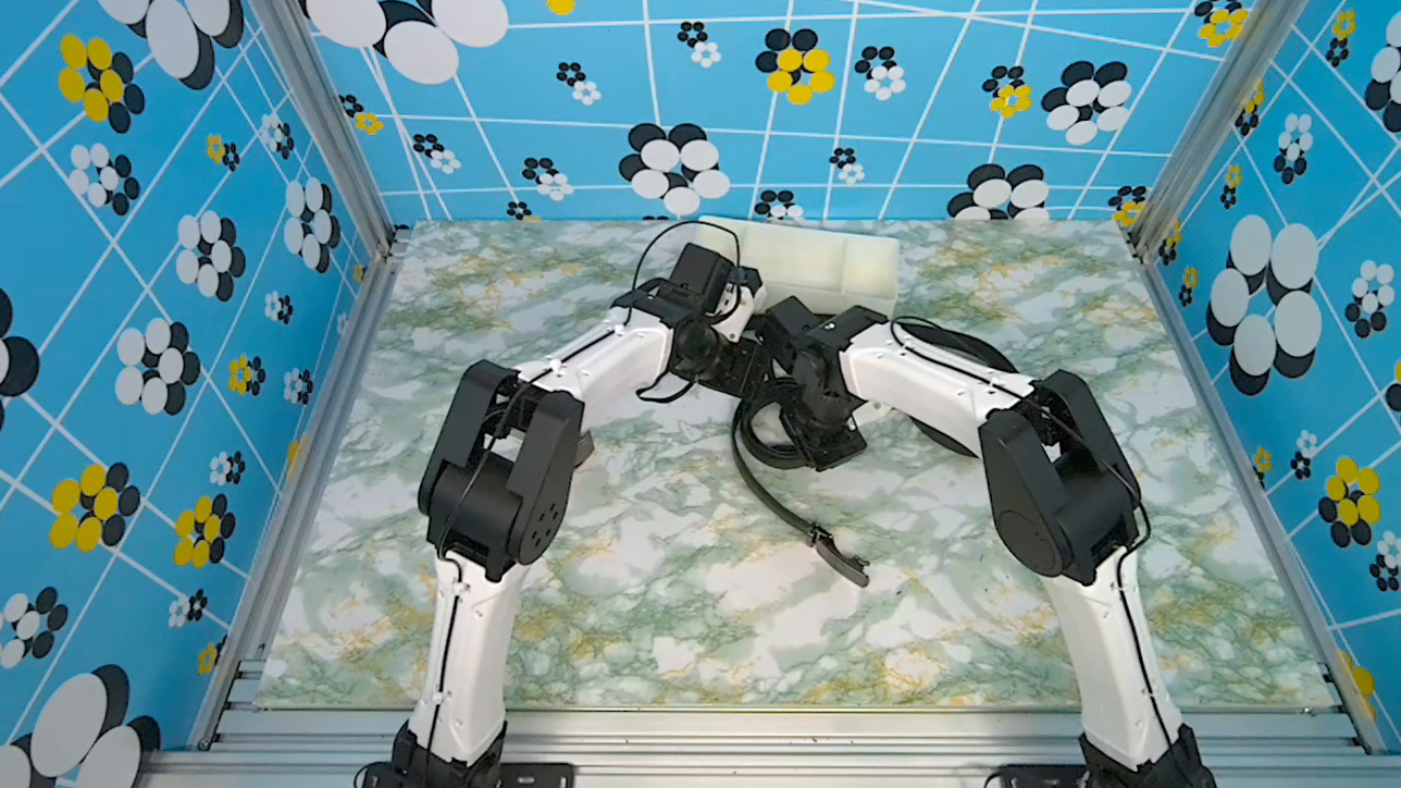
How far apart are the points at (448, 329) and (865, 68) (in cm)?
67.1
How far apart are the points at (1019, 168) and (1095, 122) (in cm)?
11.5
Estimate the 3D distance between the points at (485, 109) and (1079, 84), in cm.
80.2
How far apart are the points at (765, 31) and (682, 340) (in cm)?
46.7
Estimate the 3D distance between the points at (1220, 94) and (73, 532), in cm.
134.6
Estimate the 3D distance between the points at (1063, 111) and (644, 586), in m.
0.83
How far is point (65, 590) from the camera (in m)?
0.66
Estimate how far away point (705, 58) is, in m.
1.04
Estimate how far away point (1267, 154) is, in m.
1.01
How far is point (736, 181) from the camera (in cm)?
120.4
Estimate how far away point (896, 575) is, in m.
0.90
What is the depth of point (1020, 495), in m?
0.57
